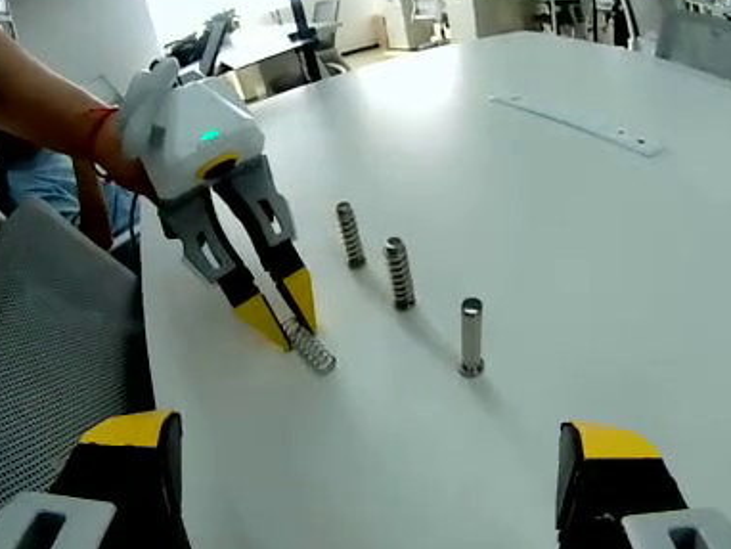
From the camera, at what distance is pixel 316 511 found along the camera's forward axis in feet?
0.635

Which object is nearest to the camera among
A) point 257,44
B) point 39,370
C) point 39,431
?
point 39,431

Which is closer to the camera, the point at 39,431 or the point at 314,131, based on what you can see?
the point at 39,431

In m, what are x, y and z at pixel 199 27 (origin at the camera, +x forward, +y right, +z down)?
(3.375, -1.723, -2.512)

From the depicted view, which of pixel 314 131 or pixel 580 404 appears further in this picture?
pixel 314 131

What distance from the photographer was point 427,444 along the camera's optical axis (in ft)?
0.707

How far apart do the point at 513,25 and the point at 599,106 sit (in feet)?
12.399

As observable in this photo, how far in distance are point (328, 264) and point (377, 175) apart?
0.158 meters

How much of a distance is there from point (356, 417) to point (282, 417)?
48 millimetres

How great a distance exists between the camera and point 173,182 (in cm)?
20.6

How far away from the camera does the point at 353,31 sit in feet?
13.909

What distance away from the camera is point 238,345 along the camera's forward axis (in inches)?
11.64

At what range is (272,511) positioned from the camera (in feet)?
0.642

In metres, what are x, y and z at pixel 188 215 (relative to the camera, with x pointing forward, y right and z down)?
(0.248, -0.117, -0.037)

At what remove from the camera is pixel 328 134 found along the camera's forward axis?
58.3 cm

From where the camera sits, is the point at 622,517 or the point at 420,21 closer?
the point at 622,517

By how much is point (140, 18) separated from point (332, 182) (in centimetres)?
420.0

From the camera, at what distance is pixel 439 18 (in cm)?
376.4

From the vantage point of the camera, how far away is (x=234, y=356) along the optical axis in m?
0.287

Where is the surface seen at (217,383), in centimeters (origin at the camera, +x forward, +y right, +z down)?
(27.0, -10.5, 8.0)

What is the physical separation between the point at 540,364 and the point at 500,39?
1077mm

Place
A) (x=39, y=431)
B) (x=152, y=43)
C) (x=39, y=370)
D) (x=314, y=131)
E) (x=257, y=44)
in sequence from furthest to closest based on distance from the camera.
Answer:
(x=152, y=43)
(x=257, y=44)
(x=314, y=131)
(x=39, y=370)
(x=39, y=431)

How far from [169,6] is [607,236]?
4.443m
